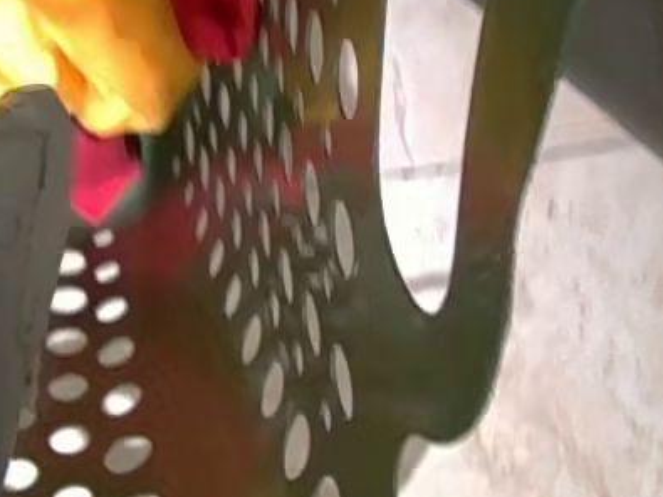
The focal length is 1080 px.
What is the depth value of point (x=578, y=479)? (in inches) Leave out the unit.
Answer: 27.9
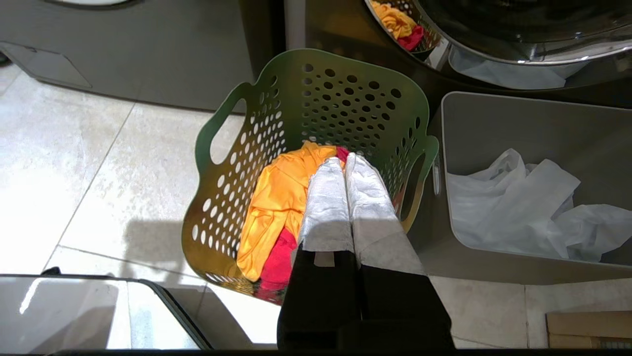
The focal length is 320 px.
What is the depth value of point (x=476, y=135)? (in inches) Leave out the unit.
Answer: 22.8
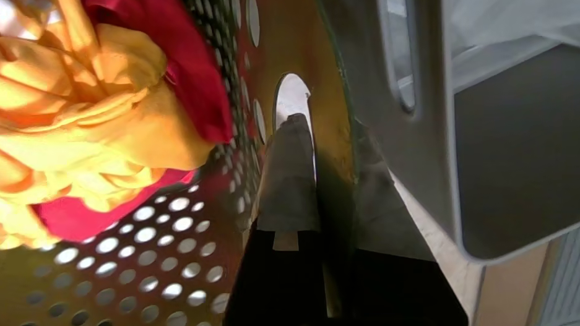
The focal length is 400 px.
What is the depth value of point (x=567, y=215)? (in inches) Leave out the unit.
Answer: 9.2
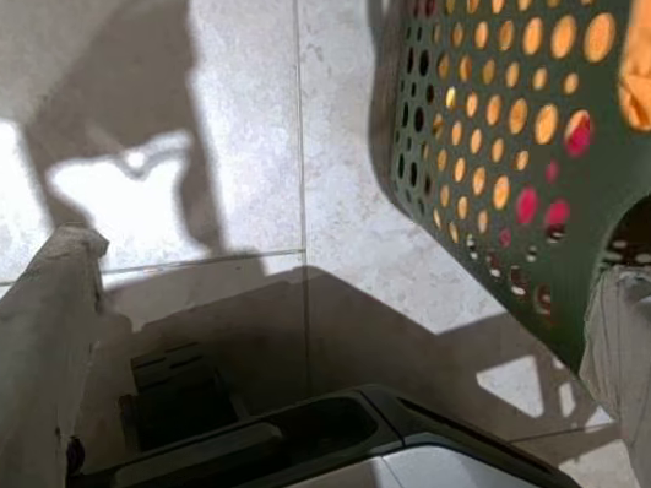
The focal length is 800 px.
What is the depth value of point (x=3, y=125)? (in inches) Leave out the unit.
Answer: 22.9
